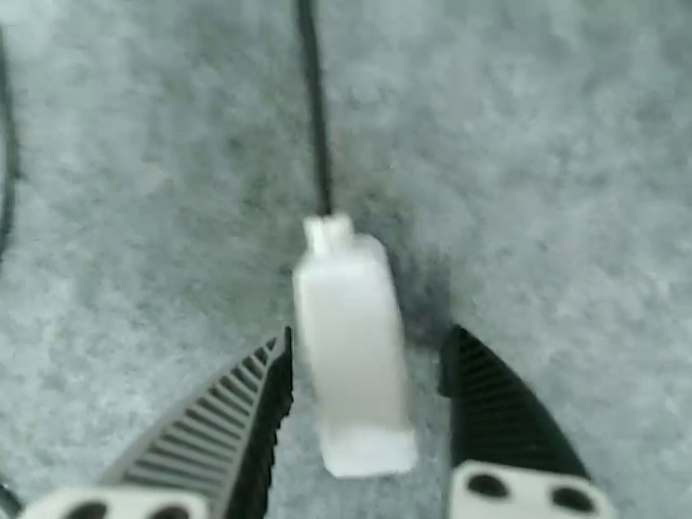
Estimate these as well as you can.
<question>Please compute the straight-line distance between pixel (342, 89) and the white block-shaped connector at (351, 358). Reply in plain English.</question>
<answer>The 3D distance between pixel (342, 89) and the white block-shaped connector at (351, 358) comes to 66mm.</answer>
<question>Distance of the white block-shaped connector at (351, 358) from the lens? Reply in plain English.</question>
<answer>From the look of it, the white block-shaped connector at (351, 358) is 123mm from the camera.</answer>
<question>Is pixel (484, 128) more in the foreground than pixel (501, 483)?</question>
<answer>no</answer>
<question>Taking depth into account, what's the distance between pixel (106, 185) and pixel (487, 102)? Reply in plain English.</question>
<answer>Going straight from pixel (106, 185) to pixel (487, 102) covers 104mm.</answer>
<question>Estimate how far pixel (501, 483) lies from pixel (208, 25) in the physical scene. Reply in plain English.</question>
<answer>The estimated distance from pixel (501, 483) to pixel (208, 25) is 117mm.</answer>
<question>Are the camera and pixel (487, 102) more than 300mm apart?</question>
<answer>no</answer>
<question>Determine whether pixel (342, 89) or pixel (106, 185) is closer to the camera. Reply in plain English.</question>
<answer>In this photo, of pixel (342, 89) and pixel (106, 185), the one closer to the camera is pixel (342, 89).</answer>
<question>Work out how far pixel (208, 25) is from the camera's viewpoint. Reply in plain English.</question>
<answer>Pixel (208, 25) lies at roughly 120mm from the camera.</answer>
